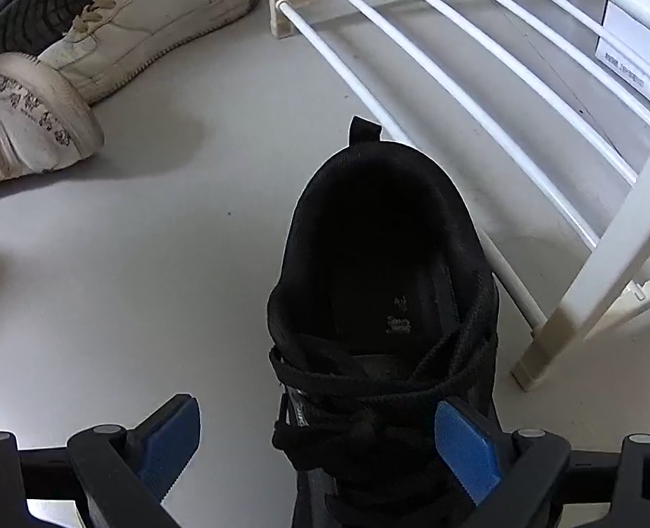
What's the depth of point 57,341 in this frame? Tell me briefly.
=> Around 32.4 centimetres.
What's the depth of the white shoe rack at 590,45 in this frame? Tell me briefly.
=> Around 42.7 centimetres.
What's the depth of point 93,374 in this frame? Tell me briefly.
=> Around 30.8 centimetres.
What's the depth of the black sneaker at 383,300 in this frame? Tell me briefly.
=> Around 26.8 centimetres.
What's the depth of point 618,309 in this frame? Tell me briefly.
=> Around 23.6 centimetres.
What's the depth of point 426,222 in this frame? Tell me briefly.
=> Around 25.3 centimetres.
